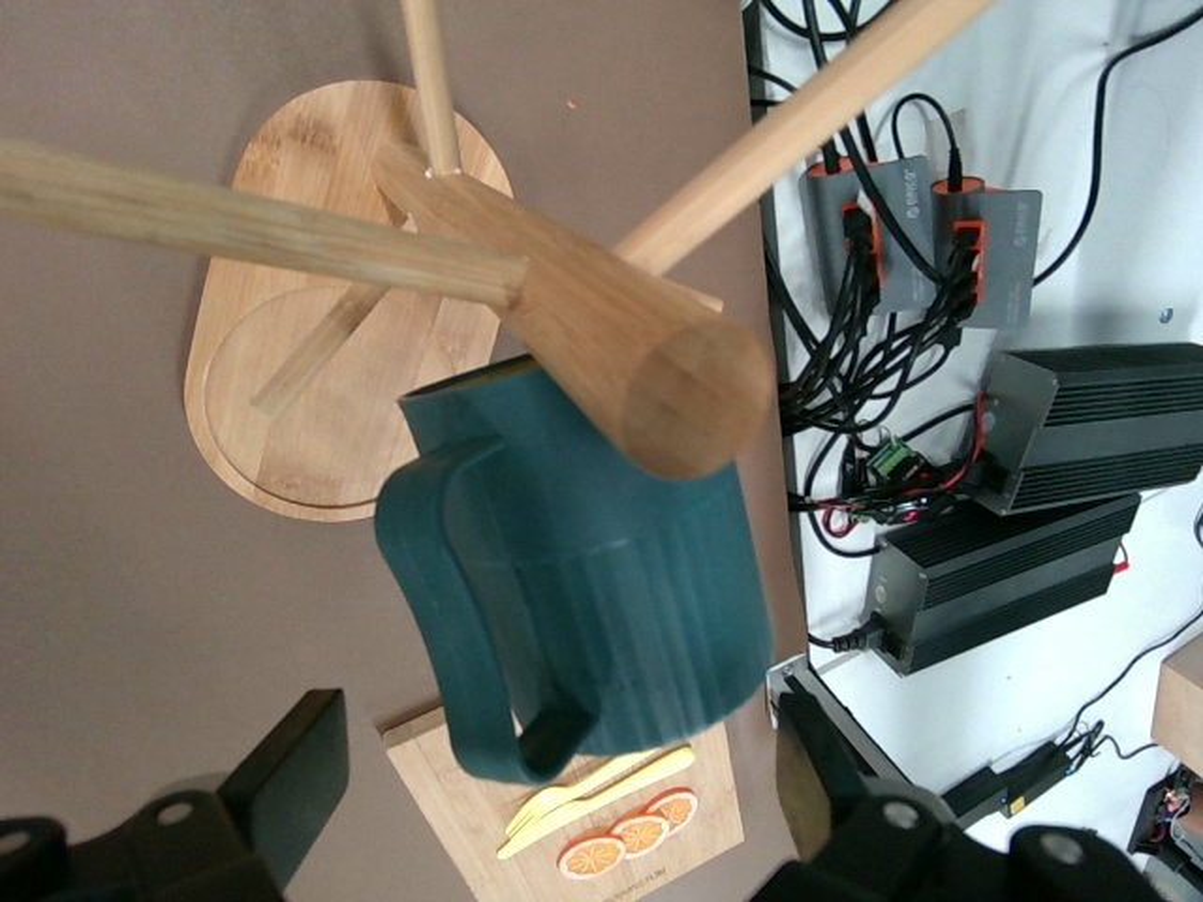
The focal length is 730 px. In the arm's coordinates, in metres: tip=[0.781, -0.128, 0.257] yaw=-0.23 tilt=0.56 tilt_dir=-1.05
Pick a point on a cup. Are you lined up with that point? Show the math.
Cup: at (581, 602)
Spot straight below the gripper: (558, 728)
Error right in the picture ≈ 0.010 m
Error up in the picture ≈ 0.027 m
Picture right, in the arm's axes = (cos(yaw), sin(yaw)) = (cos(-0.23), sin(-0.23)) = (0.974, -0.228)
Picture up, in the arm's axes = (-sin(yaw), cos(yaw)) = (0.228, 0.974)
Move = error right * picture right + error up * picture up = 0.010 * (0.974, -0.228) + 0.027 * (0.228, 0.974) = (0.016, 0.024) m
Target = tip + move = (0.781, -0.128) + (0.016, 0.024) = (0.797, -0.104) m
Distance to move = sqrt(0.016^2 + 0.024^2) = 0.029 m
Lined up (within 0.02 m)? 0.029 >= 0.02, so no
